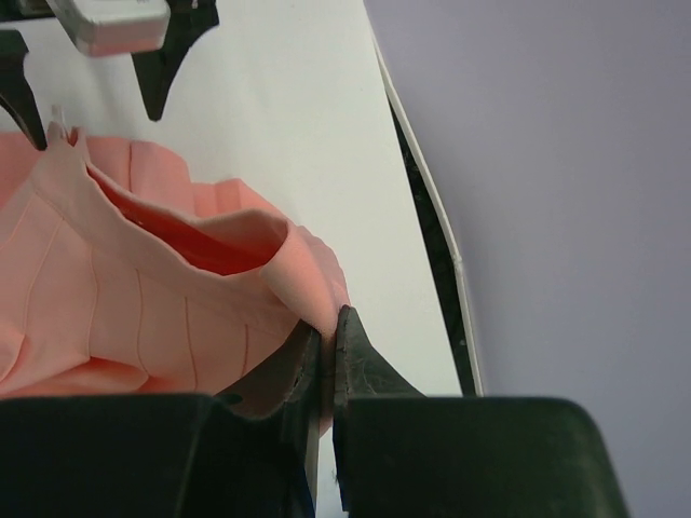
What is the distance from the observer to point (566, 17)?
492mm

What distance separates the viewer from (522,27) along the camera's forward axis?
0.533m

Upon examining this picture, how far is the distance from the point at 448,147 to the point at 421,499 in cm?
68.9

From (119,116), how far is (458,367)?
626 millimetres

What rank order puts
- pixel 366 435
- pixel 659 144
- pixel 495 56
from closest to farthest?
pixel 366 435 → pixel 659 144 → pixel 495 56

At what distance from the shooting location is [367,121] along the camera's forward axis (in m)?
0.638

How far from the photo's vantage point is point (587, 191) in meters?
0.525

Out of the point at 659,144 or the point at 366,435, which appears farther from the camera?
the point at 659,144

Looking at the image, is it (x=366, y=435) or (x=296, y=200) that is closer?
(x=366, y=435)

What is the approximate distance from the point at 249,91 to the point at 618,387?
60.2cm

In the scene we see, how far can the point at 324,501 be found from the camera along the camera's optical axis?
0.097 metres

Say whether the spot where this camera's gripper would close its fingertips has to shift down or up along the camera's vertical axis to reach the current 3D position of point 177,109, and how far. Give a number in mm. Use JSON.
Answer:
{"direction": "up", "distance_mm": 186}

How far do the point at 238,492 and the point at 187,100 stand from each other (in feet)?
1.650

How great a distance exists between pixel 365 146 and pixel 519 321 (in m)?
0.352

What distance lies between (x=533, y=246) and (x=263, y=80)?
1.405 ft

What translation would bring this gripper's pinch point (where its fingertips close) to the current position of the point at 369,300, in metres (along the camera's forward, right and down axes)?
(0.443, 0.036, 0.034)

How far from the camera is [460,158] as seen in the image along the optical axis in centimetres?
66.0

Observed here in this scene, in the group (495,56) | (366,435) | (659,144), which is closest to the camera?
(366,435)

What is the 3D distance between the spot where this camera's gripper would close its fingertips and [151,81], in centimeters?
28.0

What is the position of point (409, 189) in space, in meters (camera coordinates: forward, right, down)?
(0.677, 0.098, -0.115)

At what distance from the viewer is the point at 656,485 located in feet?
1.744

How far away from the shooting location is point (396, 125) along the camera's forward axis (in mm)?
702

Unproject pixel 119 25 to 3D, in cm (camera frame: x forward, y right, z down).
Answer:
(18.1, -9.8, -10.1)

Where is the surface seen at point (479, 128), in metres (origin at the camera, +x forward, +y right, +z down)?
(0.620, 0.193, -0.194)

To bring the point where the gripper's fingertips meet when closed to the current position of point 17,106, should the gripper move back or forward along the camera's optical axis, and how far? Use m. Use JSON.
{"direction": "forward", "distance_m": 0.108}

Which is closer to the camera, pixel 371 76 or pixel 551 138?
pixel 551 138

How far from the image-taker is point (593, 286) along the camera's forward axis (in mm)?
546
